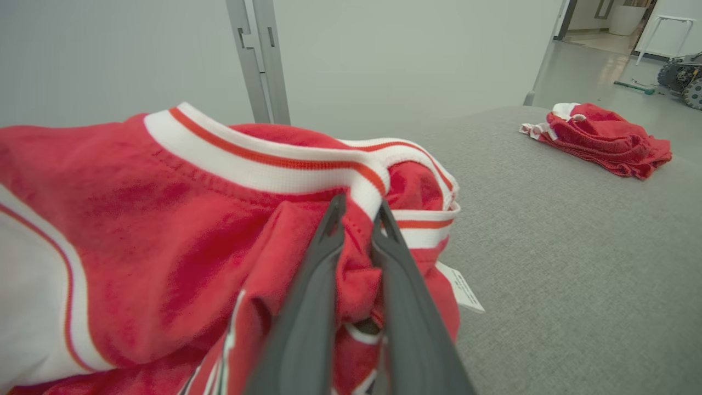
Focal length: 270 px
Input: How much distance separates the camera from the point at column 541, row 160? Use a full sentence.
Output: The point at column 541, row 160 sits 14.2 in from the camera.
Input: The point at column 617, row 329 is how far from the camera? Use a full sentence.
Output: The camera sees the point at column 617, row 329 at a depth of 7.2 in.
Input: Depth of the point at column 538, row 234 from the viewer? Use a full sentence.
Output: The photo places the point at column 538, row 234 at a depth of 9.8 in.
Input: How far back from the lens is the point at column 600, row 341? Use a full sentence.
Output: In camera coordinates, the point at column 600, row 341 has a depth of 6.9 in.
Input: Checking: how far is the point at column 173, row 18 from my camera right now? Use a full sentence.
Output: Looking through the camera, the point at column 173, row 18 is about 17.9 in away.
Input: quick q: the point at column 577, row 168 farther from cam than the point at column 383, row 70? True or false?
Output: False
